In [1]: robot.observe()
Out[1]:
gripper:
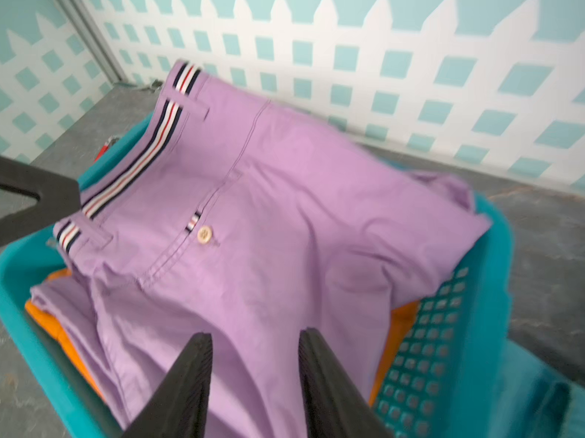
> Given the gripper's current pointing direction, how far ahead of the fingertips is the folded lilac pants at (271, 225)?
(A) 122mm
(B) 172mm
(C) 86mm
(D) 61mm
A
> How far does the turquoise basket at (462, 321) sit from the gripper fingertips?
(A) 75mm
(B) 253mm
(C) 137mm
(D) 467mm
C
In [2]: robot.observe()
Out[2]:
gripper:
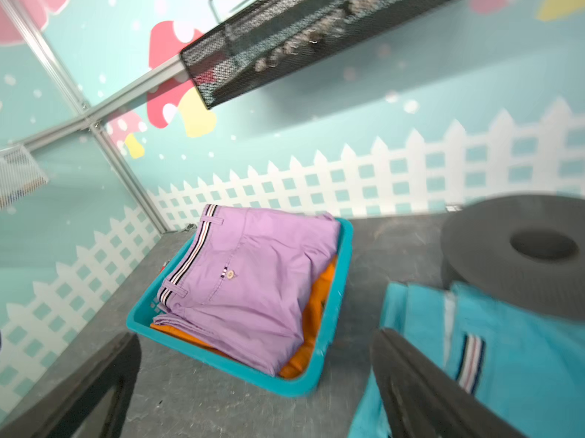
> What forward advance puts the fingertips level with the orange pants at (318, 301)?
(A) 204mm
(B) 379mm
A
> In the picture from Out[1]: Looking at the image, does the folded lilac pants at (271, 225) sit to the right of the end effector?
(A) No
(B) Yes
B
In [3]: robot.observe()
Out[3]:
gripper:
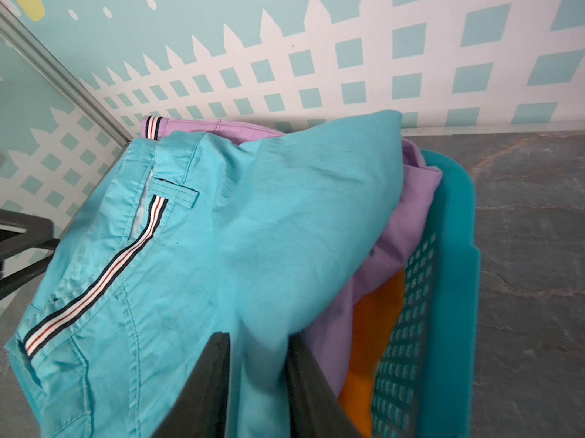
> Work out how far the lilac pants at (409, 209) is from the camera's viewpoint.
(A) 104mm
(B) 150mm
B
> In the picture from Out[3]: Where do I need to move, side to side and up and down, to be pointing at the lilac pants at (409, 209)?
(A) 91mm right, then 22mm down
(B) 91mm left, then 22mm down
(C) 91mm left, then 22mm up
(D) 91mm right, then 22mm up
D
